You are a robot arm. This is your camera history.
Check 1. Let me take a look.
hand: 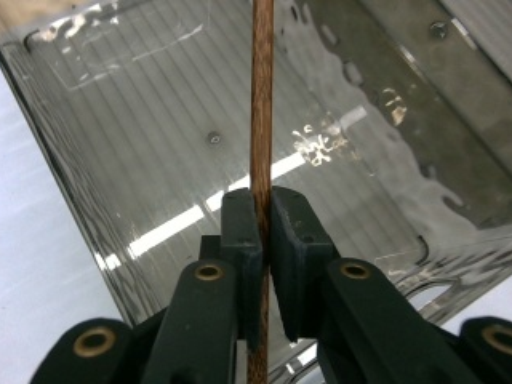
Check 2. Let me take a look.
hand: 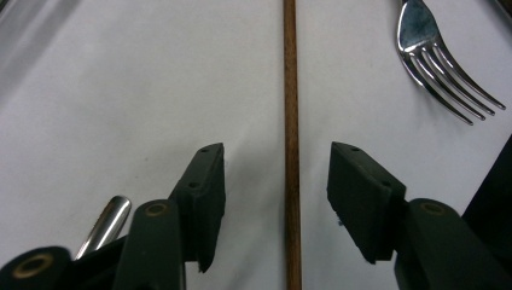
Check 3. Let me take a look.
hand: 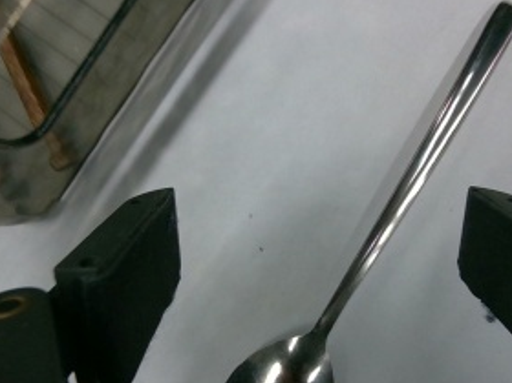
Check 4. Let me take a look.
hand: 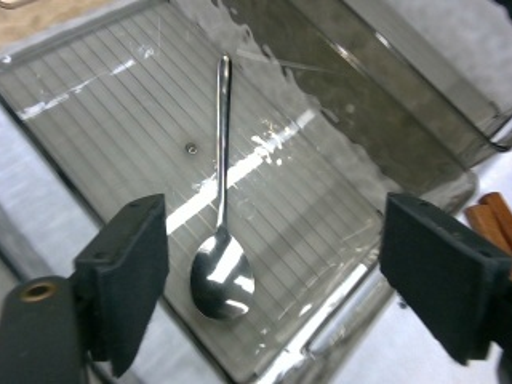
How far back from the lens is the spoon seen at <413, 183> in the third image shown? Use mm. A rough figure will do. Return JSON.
{"estimate_mm": 135}

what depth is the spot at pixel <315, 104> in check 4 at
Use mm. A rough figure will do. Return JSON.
{"estimate_mm": 249}

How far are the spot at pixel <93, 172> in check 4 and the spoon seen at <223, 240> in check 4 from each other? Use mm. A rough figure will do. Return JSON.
{"estimate_mm": 90}

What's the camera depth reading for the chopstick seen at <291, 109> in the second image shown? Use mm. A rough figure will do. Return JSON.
{"estimate_mm": 124}

